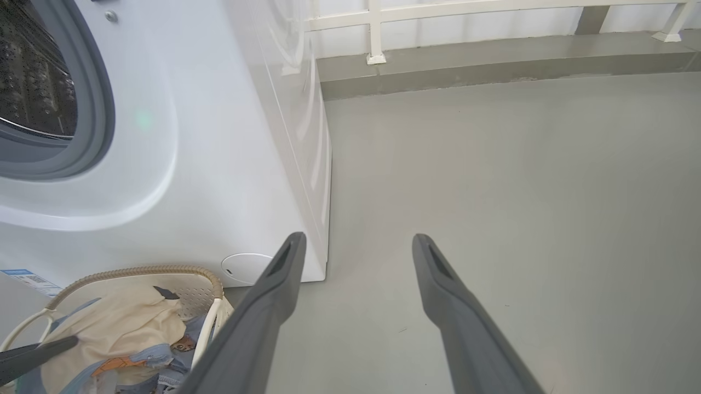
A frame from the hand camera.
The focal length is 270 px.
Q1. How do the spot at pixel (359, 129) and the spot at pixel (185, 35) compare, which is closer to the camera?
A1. the spot at pixel (185, 35)

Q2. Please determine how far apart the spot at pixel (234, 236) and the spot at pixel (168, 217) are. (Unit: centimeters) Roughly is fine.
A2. 8 centimetres

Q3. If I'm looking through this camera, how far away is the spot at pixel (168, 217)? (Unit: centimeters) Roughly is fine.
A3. 33 centimetres

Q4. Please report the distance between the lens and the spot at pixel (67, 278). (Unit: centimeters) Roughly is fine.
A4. 44 centimetres

